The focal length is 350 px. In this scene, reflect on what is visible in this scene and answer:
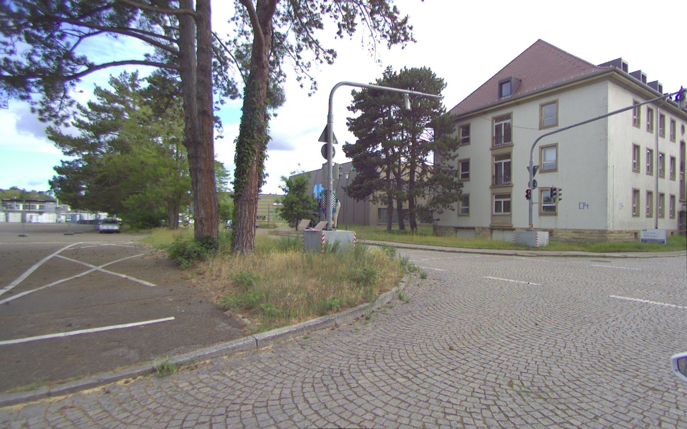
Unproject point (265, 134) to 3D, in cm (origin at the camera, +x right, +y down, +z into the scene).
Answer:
(-247, -243, 1079)

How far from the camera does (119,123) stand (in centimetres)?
3932

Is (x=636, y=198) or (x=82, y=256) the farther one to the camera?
(x=636, y=198)

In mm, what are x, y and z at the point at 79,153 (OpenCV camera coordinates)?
(-29203, -6702, 38631)

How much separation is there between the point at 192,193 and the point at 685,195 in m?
48.5

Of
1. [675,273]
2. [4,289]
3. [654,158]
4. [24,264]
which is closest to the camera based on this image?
[4,289]

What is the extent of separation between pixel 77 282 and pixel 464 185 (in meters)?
33.9

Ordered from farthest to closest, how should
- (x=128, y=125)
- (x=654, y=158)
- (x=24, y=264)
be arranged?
(x=128, y=125) → (x=654, y=158) → (x=24, y=264)

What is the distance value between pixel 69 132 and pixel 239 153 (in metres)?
39.6

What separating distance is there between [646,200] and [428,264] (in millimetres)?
30239

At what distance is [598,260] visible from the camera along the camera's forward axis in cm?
1358

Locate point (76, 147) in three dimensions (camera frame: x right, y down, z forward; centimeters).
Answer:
(-2958, -732, 3865)

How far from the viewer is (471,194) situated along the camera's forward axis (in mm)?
35139

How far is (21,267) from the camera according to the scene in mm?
8488

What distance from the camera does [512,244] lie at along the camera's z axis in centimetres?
2030

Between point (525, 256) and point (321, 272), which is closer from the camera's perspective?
point (321, 272)

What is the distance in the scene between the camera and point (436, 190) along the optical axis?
3313 centimetres

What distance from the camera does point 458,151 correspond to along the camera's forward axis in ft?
120

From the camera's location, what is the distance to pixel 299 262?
962cm

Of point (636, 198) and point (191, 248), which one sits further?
point (636, 198)

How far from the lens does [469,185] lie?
35.4m

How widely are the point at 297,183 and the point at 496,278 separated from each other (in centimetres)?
3335

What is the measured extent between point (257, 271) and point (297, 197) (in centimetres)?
3281
